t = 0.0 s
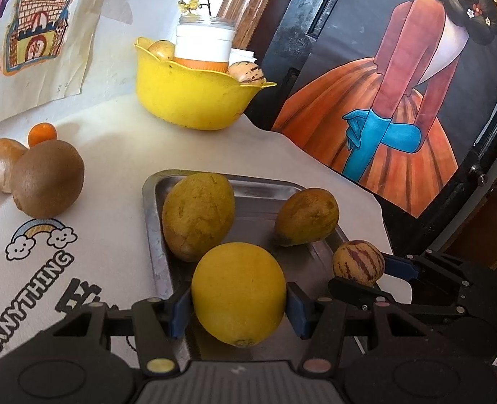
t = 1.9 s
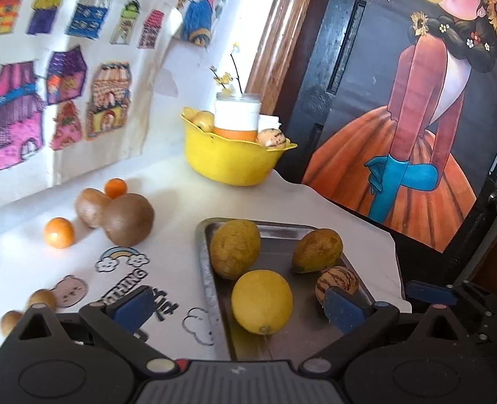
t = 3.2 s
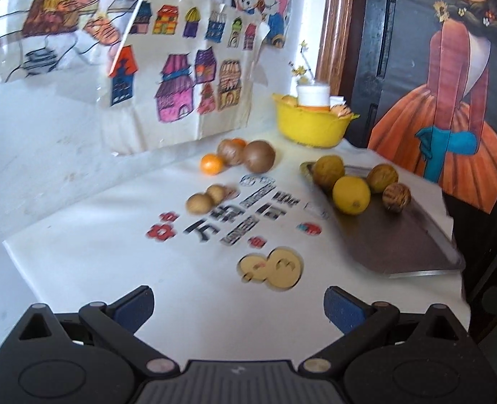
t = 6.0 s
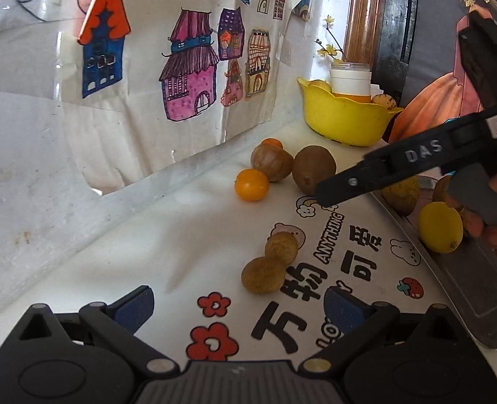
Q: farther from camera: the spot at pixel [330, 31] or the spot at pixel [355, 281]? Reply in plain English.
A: I think the spot at pixel [330, 31].
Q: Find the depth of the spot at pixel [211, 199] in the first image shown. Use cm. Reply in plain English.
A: Approximately 18.4 cm.
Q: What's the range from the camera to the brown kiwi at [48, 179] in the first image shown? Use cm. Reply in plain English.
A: It's 14.3 cm away.
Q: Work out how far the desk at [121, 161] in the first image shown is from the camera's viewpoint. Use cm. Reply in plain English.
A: The depth is 25.6 cm.
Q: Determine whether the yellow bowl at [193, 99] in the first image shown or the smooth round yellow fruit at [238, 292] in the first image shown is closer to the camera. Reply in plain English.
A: The smooth round yellow fruit.
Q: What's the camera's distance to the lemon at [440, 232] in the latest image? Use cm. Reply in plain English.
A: About 22.7 cm from the camera.
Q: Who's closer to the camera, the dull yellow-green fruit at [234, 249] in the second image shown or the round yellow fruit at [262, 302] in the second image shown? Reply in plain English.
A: the round yellow fruit
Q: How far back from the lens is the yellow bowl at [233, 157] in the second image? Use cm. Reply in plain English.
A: Somewhere near 42.7 cm.
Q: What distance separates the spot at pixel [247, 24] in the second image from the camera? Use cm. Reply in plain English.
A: Approximately 50.2 cm.
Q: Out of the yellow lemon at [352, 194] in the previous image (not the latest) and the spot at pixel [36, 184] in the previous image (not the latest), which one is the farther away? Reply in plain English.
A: It would be the yellow lemon at [352, 194] in the previous image (not the latest).
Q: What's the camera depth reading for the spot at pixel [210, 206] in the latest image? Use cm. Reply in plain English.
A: The spot at pixel [210, 206] in the latest image sits about 26.5 cm away.
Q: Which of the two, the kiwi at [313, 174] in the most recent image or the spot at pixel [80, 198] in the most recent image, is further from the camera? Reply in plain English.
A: The kiwi at [313, 174] in the most recent image is farther.
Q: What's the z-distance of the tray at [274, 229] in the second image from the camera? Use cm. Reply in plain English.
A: 38.2 cm.
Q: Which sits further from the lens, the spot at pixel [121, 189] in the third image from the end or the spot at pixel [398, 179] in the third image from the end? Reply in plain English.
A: I'd go with the spot at pixel [398, 179] in the third image from the end.
